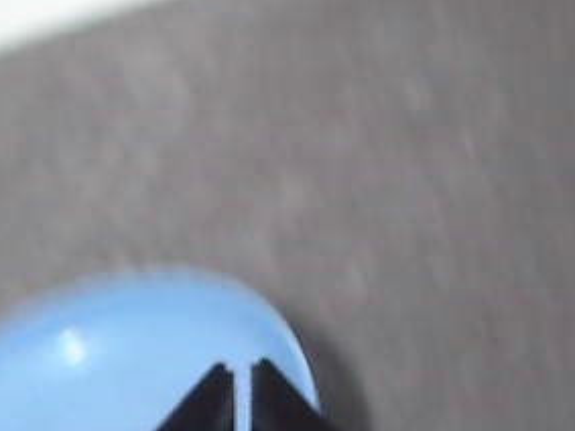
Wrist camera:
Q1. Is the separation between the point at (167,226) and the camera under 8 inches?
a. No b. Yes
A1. a

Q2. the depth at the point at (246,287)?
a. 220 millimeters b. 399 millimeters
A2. b

